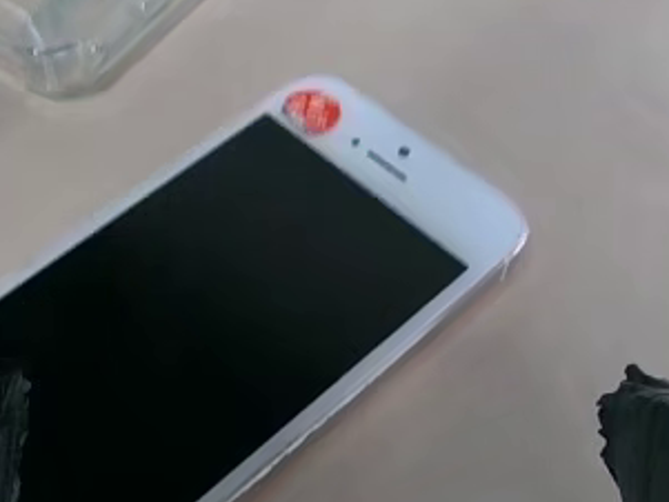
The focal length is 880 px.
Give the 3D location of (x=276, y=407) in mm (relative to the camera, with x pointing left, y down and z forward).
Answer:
(9, 24, 132)

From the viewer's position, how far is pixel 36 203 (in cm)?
15.6

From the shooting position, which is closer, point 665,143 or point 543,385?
point 543,385

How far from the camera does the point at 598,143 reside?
0.165 m

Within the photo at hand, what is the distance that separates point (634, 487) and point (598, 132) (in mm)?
85

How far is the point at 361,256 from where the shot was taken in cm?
14.8

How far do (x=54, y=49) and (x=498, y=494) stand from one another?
0.122m

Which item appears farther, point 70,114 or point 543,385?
point 70,114

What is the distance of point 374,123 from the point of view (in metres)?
0.165

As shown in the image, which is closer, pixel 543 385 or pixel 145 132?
pixel 543 385

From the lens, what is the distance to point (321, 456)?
5.11 inches

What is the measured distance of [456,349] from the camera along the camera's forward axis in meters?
0.141

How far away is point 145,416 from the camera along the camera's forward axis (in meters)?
0.129

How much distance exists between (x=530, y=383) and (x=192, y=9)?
103 mm

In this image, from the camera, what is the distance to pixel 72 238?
148mm

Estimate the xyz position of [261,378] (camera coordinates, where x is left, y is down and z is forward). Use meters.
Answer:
(0.011, 0.020, 0.134)

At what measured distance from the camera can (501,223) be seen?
0.153 metres

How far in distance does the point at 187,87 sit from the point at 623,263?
8.6cm

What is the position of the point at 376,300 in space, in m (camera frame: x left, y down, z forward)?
(-0.007, 0.008, 0.143)

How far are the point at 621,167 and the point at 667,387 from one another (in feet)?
0.236
